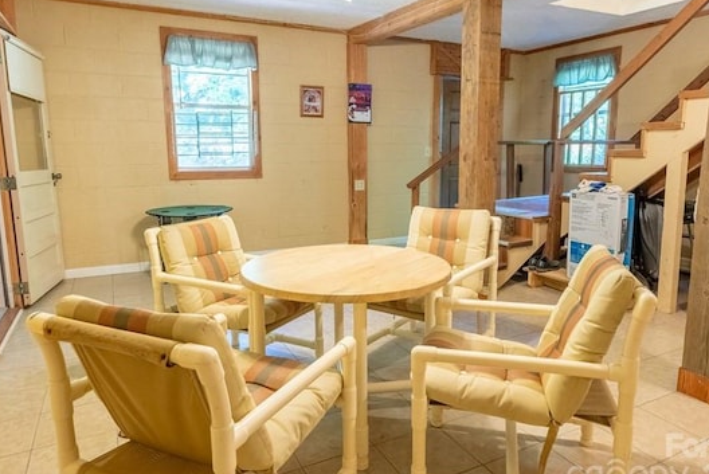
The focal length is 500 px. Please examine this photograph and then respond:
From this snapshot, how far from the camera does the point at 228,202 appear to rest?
5072 mm

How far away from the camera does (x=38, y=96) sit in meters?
3.99

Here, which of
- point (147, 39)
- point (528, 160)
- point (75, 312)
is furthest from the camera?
point (528, 160)

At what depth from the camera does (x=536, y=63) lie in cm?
635

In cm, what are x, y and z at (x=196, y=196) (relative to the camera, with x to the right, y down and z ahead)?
(-154, -40, 493)

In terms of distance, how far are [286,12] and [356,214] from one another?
2.19m

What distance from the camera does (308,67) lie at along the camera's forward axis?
5163 millimetres

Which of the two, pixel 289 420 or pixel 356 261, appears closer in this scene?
pixel 289 420

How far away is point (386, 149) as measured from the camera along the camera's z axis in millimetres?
5797

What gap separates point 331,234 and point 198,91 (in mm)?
2007

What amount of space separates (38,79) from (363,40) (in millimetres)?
2940

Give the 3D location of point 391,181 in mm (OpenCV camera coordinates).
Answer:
(444, -659, 5893)

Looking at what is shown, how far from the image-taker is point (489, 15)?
340 cm

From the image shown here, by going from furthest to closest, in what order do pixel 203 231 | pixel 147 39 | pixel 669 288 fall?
pixel 147 39, pixel 669 288, pixel 203 231

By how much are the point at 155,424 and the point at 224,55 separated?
13.8 ft

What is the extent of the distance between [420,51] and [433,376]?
498cm

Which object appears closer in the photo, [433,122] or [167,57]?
[167,57]

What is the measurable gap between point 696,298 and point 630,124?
3750 mm

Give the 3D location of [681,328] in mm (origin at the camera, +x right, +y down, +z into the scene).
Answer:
(2118, 591, 3147)

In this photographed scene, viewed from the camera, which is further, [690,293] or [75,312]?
[690,293]

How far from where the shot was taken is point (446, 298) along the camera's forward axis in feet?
6.59

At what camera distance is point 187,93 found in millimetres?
4766

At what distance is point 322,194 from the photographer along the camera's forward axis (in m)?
5.48
